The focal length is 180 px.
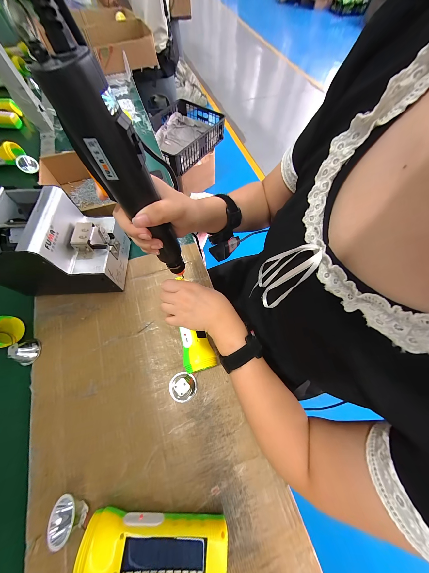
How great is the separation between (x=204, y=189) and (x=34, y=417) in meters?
1.58

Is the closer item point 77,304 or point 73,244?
point 73,244

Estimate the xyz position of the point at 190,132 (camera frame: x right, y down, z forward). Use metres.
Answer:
(-0.172, -1.106, 1.323)

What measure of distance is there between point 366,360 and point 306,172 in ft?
0.73

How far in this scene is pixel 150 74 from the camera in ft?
3.56

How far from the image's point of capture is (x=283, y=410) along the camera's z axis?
0.24 m

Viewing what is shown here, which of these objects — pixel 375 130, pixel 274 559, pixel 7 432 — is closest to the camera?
pixel 375 130

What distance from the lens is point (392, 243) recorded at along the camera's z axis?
0.485 feet

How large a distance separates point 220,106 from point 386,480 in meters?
2.88

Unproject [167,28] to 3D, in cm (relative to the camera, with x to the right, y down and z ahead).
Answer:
(-25.2, -139.5, 99.9)

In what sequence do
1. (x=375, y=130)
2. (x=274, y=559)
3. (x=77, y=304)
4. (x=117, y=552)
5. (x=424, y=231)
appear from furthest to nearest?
1. (x=77, y=304)
2. (x=274, y=559)
3. (x=117, y=552)
4. (x=375, y=130)
5. (x=424, y=231)

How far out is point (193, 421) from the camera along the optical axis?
28.7 centimetres

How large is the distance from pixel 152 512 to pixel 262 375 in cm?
22.5

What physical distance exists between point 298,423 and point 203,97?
8.923 feet

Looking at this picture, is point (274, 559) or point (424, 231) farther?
point (274, 559)

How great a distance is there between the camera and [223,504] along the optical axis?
0.827 ft

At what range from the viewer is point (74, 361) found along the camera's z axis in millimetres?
316

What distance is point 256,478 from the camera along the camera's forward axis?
263 millimetres

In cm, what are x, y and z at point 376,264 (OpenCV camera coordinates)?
(13.7, -1.9, 15.6)

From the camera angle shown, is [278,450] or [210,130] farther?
[210,130]

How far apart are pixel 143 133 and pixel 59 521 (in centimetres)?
85.5

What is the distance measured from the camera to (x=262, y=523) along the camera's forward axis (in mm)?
245

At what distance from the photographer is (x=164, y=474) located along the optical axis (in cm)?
26.0
